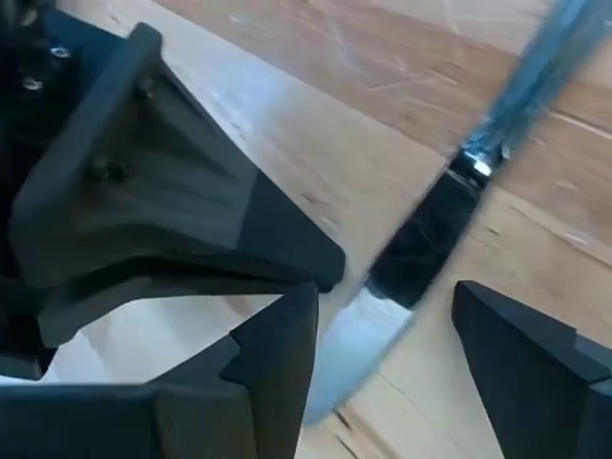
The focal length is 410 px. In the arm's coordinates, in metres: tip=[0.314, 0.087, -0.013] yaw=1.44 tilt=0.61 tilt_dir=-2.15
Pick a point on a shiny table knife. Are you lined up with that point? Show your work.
Shiny table knife: pixel (370, 324)
Going straight down, the gripper lands at: (403, 298)
Gap right in the image ≈ -0.010 m
Gap up in the image ≈ -0.009 m
Image right, in the arm's axes = (cos(yaw), sin(yaw)) = (cos(1.44), sin(1.44)) = (0.130, 0.991)
Image up, in the arm's axes = (-sin(yaw), cos(yaw)) = (-0.991, 0.130)
Move = gap right × image right + gap up × image up = -0.010 × (0.130, 0.991) + (-0.009) × (-0.991, 0.130) = (0.008, -0.011) m
Target = tip + move = (0.314, 0.087) + (0.008, -0.011) = (0.322, 0.076) m
Length of the move = √(0.008² + (-0.011)²) = 0.014 m
Lined up (within 0.02 m)? 0.014 < 0.02, so yes
